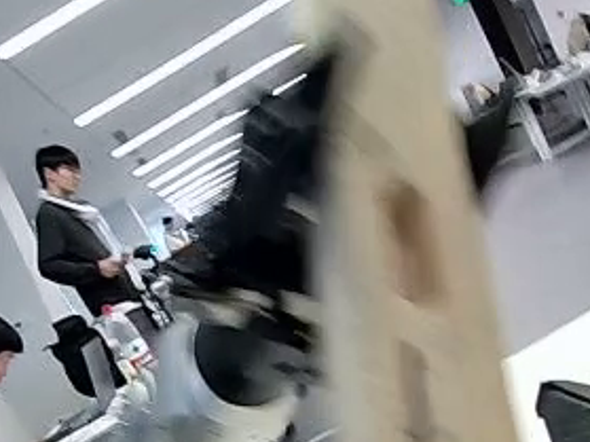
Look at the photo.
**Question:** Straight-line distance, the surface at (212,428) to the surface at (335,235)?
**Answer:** The distance from the surface at (212,428) to the surface at (335,235) is 0.135 meters.

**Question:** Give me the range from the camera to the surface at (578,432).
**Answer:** In this image, the depth of the surface at (578,432) is roughly 0.086 meters.

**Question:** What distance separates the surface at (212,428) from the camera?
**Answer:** The surface at (212,428) is at a depth of 0.277 meters.

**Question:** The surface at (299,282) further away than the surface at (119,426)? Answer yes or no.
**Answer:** No.

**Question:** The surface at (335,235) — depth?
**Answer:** The surface at (335,235) has a depth from the camera of 0.188 meters.

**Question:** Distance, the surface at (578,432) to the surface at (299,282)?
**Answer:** From the surface at (578,432) to the surface at (299,282) it is 0.116 meters.

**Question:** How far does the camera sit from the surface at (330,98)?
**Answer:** The range from the camera to the surface at (330,98) is 0.196 meters.

